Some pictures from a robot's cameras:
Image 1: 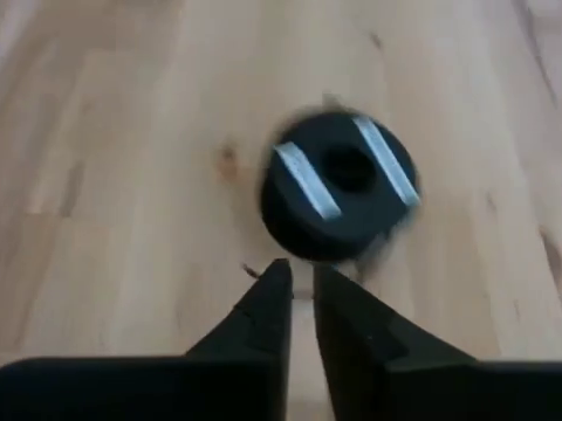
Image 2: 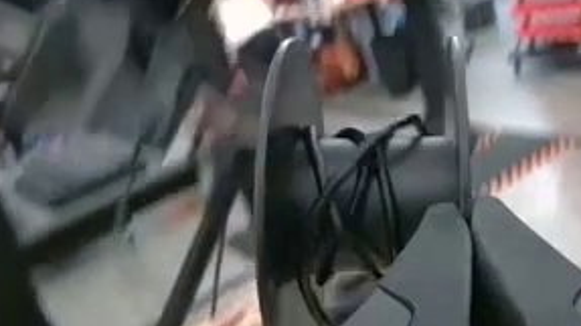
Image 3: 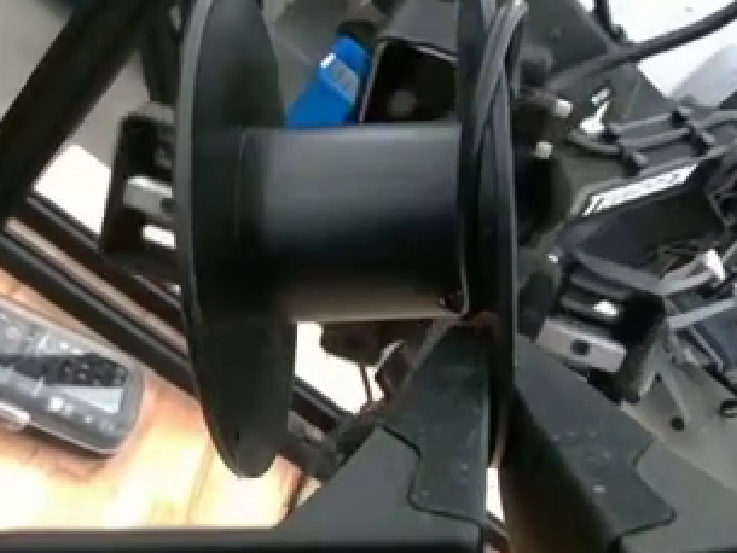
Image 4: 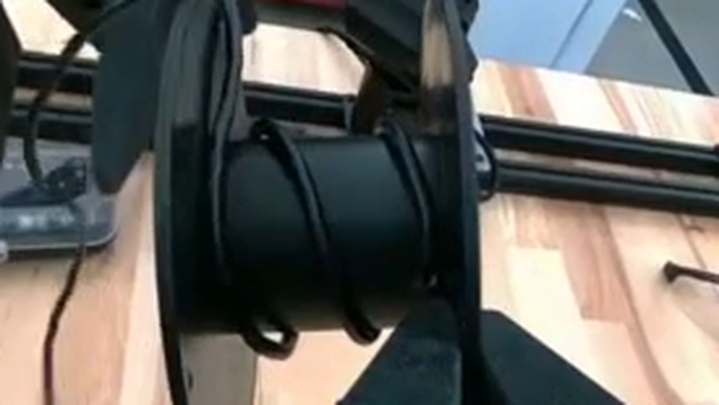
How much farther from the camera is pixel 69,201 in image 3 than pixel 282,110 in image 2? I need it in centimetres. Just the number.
53.5
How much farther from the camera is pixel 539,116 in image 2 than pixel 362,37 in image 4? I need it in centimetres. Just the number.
291.6
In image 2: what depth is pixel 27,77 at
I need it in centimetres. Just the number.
29.6
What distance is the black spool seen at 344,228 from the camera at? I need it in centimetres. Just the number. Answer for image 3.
11.8
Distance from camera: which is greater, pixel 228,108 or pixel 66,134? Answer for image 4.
pixel 66,134
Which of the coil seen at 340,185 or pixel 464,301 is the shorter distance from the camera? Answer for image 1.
coil seen at 340,185
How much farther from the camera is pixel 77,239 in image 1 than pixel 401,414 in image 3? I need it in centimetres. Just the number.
7.8
